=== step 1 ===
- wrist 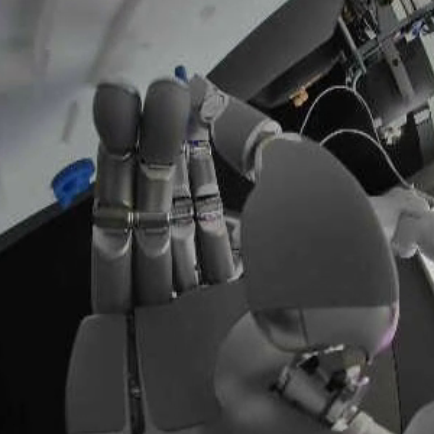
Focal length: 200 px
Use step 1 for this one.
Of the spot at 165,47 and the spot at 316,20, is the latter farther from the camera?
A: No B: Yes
B
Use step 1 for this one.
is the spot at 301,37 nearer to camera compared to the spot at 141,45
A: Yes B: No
B
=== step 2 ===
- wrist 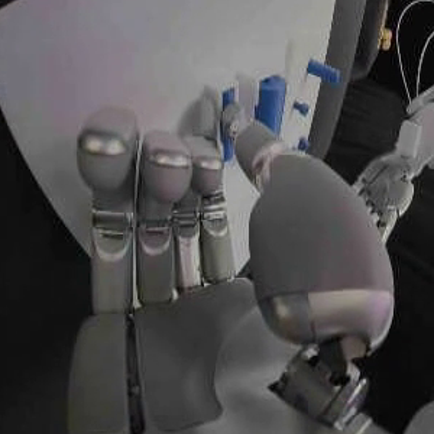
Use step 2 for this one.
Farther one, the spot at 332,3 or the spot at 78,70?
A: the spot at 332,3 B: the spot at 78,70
A
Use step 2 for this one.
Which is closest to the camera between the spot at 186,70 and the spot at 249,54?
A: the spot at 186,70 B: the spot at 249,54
A
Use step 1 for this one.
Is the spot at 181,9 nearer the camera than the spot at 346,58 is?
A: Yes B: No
A
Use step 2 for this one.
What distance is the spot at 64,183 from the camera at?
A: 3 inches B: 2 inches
A
